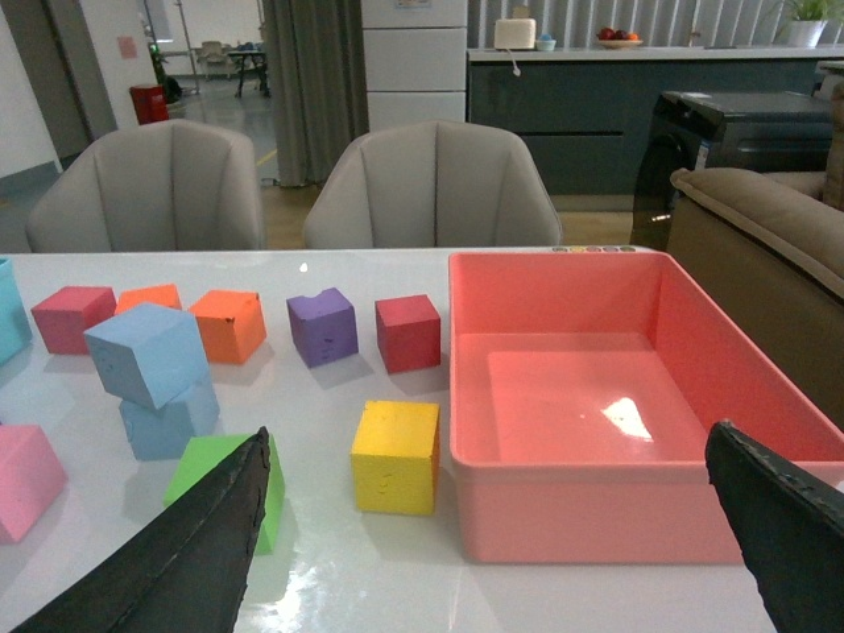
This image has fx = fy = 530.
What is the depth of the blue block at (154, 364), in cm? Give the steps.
True span ≈ 8.2 cm
Opposite edges: (129, 311), (171, 399)
Span in the image = √((171 - 129)² + (399 - 311)²) = 98 px
Depth = focal length · true span / span in the image = 530 · 8.2 / 98 = 44.3 cm
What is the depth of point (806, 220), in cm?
117.6
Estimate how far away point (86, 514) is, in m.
0.41
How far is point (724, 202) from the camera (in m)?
1.45
